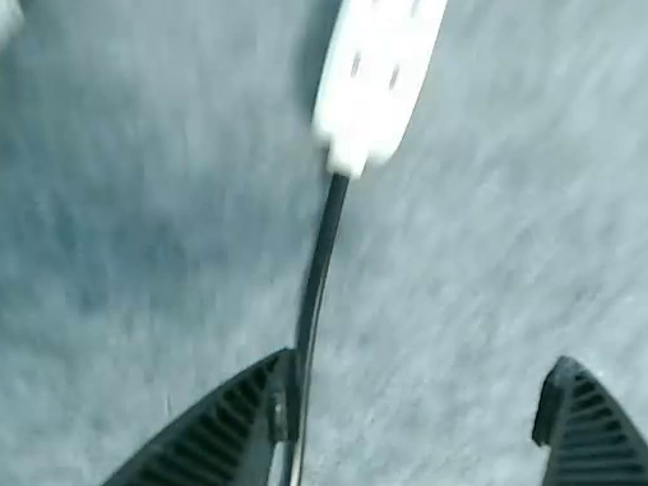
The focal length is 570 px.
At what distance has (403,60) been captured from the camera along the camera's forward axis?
17.1 cm

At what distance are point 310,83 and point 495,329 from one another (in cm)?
10.1

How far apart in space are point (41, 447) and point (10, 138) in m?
0.09

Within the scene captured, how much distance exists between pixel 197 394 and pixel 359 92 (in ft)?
0.34

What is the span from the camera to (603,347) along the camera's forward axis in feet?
0.63

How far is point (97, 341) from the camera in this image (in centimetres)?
17.8

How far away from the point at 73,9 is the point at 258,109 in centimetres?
6.3

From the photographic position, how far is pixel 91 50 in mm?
182

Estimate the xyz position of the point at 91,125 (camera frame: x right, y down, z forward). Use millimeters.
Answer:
(-71, -36, 181)

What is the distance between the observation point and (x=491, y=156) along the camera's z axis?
191mm

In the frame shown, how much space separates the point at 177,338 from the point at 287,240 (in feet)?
0.15

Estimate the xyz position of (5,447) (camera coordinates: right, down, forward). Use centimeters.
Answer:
(-9.5, 6.1, 17.5)

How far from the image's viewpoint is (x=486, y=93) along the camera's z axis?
192mm

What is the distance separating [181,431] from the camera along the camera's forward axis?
0.10 m

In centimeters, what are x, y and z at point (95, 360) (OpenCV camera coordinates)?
(-7.0, 3.6, 17.8)

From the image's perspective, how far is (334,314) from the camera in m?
0.18

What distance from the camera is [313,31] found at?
18.8 centimetres

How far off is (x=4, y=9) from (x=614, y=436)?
0.645ft
